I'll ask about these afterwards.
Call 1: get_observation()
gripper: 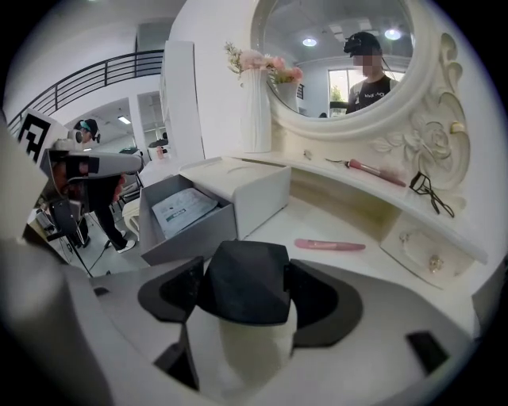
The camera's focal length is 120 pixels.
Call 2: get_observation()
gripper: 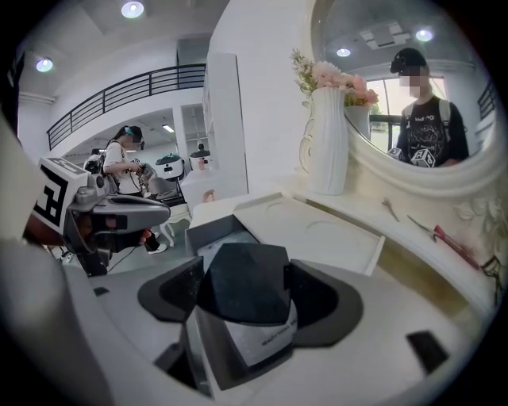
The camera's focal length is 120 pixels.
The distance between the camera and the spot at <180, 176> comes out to 220.8 centimetres.
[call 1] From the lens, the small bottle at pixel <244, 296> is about 8.2 centimetres away.
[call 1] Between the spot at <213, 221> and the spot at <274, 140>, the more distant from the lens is the spot at <274, 140>.
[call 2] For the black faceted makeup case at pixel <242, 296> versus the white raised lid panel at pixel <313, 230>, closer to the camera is the black faceted makeup case.
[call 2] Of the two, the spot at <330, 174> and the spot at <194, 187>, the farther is the spot at <194, 187>.
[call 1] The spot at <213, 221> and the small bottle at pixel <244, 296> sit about 8.1 centimetres from each other.
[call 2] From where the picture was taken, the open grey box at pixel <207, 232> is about 23.7 centimetres away.
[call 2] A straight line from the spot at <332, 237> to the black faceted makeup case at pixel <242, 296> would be 14.6 centimetres long.
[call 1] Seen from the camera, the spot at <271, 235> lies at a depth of 18.2 centimetres.
